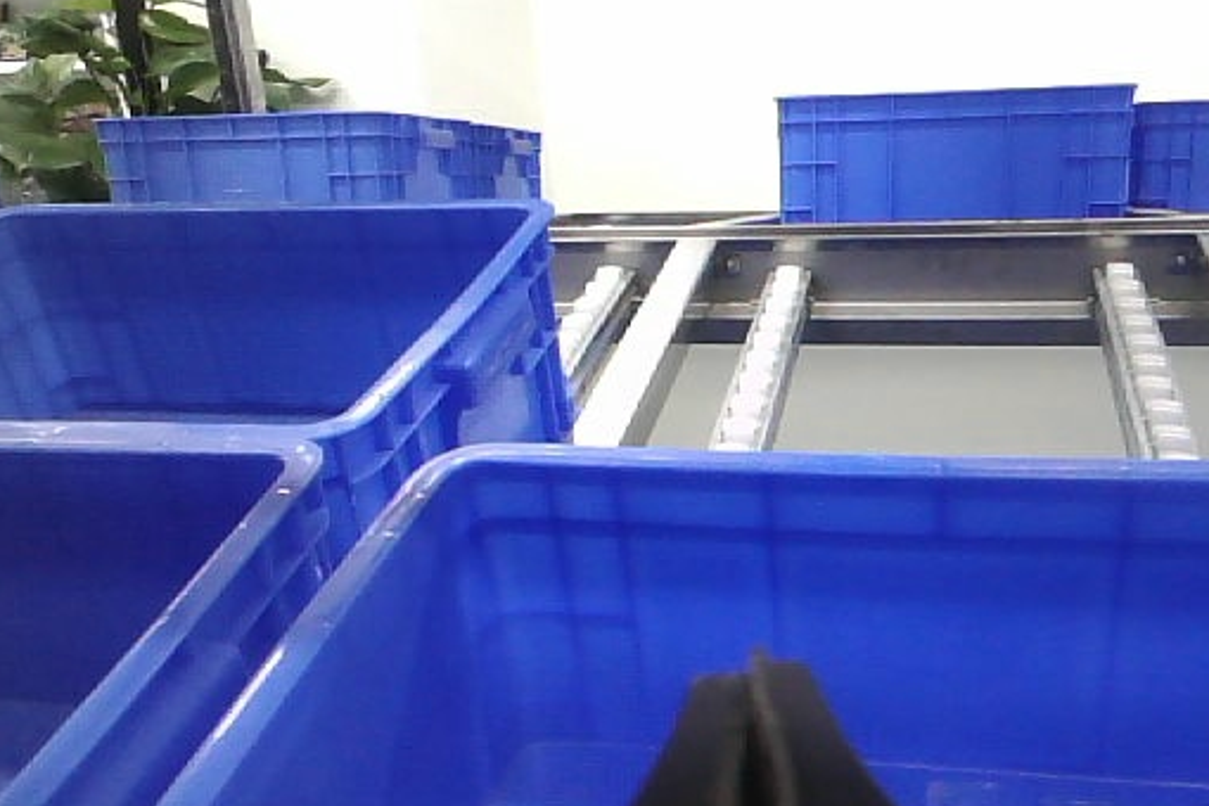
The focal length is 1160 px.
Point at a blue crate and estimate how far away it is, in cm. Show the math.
Position in the image: (989, 155)
Edge pixels: (783, 158), (1129, 150)
Apparent size = √((1129 − 783)² + (158 − 150)²) = 346 px
Actual size ≈ 41.2 cm
Depth = focal length × actual size ÷ apparent size = 1160 × 41.2 ÷ 346 = 138.1 cm
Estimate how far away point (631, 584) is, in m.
0.507
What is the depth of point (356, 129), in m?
1.472
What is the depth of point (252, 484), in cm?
51.2
